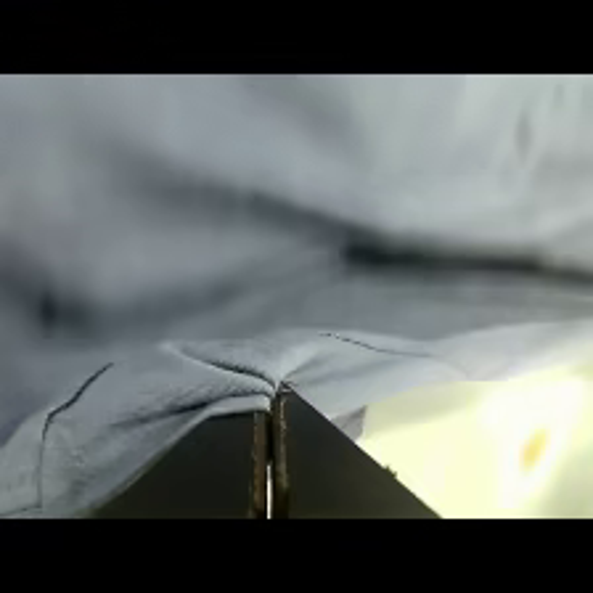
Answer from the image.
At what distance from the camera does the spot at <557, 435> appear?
The depth is 513 millimeters.
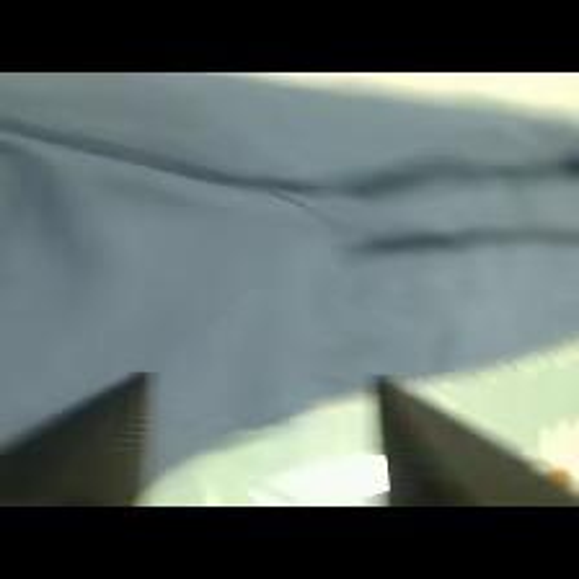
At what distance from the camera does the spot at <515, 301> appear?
The depth is 388 millimeters.
